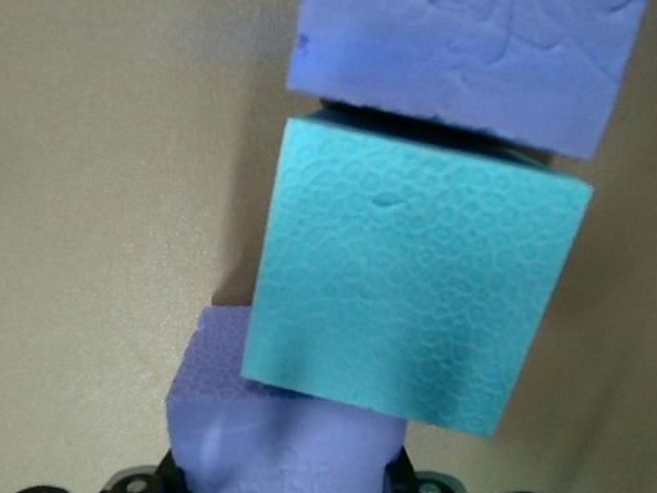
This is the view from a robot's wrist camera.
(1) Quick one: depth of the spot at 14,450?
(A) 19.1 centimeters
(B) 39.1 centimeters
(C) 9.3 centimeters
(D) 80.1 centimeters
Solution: (A)
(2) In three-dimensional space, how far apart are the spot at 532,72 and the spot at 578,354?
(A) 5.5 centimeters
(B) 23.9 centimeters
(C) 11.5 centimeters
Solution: (C)
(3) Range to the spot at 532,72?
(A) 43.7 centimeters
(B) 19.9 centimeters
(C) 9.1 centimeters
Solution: (C)
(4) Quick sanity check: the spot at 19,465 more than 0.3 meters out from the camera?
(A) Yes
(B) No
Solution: (B)
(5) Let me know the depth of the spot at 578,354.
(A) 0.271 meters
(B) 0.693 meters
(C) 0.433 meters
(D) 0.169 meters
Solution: (D)
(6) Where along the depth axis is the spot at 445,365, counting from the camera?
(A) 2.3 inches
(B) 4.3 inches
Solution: (B)
